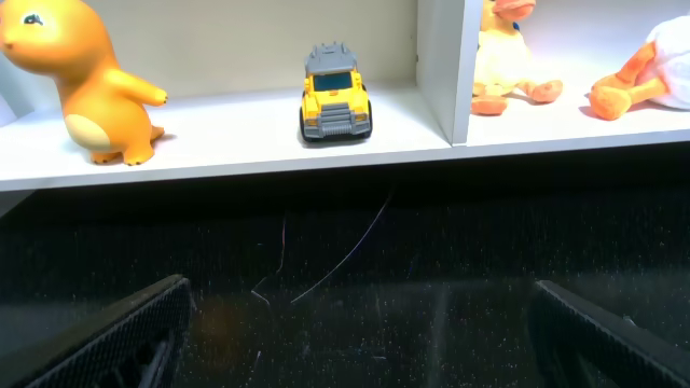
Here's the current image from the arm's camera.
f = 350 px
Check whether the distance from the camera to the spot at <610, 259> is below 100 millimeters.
No
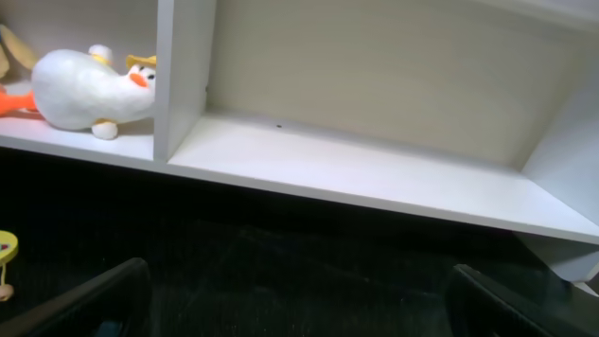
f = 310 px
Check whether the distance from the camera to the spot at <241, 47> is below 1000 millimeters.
Yes
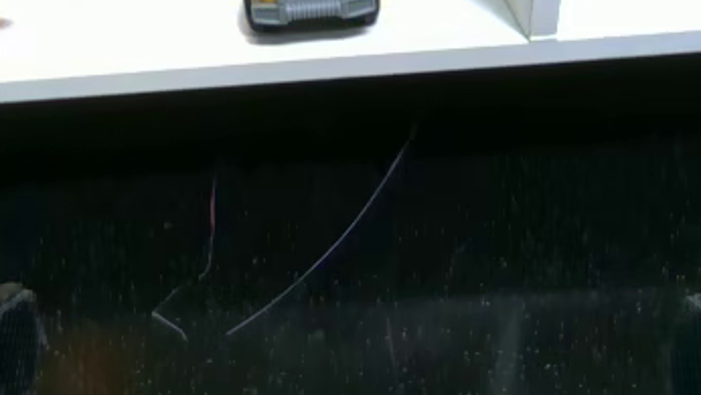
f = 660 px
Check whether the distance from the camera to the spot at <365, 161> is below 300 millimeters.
No
